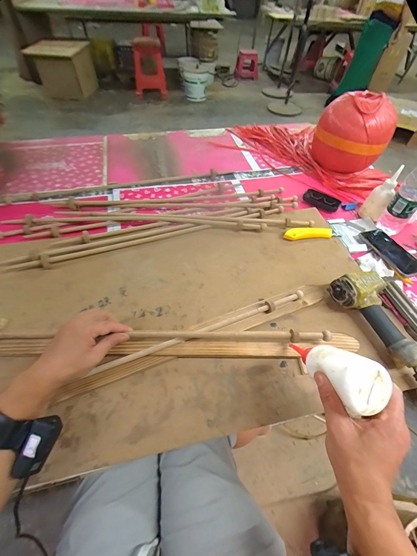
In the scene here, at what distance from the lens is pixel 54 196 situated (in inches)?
28.99

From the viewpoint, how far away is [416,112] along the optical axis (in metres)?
1.999

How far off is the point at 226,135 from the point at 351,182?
505 mm

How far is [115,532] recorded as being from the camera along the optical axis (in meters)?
0.352

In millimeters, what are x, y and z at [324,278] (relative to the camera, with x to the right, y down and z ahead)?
(275, 0, 589)

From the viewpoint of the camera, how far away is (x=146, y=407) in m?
0.414

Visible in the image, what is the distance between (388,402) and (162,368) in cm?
33.7

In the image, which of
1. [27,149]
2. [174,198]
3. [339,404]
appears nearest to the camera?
[339,404]

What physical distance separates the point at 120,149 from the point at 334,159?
0.723m

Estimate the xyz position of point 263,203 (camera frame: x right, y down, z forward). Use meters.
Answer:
(0.161, -0.219, 0.729)

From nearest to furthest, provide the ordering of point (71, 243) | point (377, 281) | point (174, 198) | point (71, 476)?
point (71, 476), point (377, 281), point (71, 243), point (174, 198)

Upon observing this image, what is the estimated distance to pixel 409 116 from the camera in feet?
6.283

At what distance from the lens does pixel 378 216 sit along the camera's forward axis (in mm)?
686

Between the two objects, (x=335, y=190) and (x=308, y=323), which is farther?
(x=335, y=190)

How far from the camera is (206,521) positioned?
14.00 inches

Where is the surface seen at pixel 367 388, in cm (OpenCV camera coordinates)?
(17.9, 12.5, 27.9)

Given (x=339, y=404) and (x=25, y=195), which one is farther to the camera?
(x=25, y=195)

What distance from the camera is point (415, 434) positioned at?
2.967ft

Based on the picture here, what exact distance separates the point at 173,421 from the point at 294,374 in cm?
22.7

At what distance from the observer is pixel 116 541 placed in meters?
0.346

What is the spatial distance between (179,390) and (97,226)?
476 mm

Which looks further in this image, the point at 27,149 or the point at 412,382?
the point at 27,149

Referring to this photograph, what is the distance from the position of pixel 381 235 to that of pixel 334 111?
0.391 m
